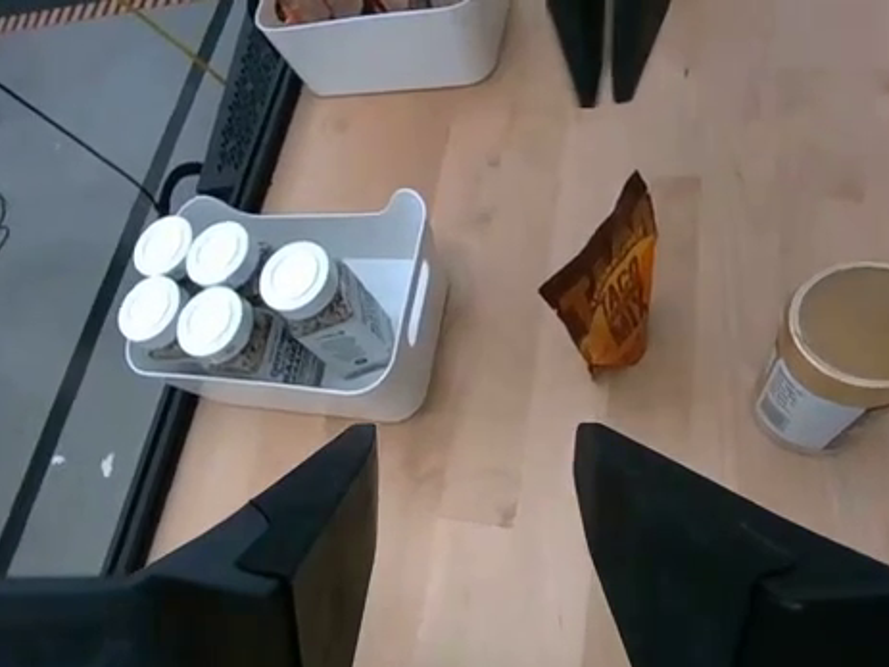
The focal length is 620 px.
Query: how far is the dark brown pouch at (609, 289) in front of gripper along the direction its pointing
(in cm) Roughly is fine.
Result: 21 cm
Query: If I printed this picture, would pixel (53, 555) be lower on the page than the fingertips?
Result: yep
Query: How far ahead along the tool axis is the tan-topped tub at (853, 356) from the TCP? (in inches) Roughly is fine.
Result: 5 in
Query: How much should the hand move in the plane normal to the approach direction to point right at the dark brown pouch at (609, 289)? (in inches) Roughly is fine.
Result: right: 3 in and down: 1 in
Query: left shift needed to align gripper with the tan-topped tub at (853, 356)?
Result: nope
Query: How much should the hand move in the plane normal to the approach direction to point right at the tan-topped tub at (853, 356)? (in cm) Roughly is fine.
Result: right: 16 cm and down: 3 cm
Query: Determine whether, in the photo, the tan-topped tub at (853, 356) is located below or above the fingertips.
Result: above
